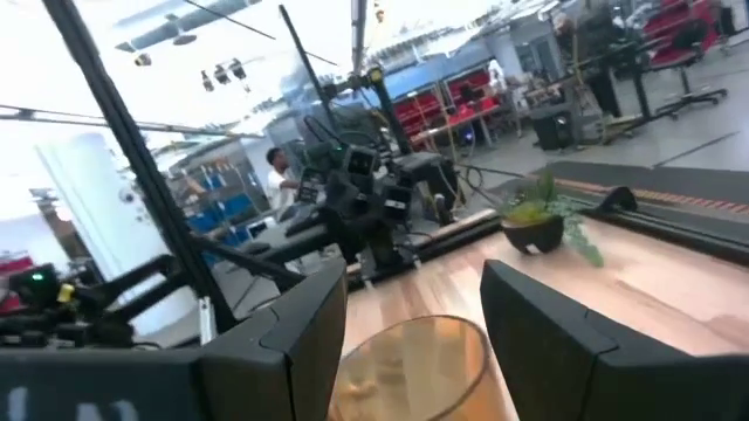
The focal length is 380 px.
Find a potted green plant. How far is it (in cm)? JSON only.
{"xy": [542, 221], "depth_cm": 59.2}
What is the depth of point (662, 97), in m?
4.50
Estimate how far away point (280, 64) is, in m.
4.38
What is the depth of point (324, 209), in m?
1.27
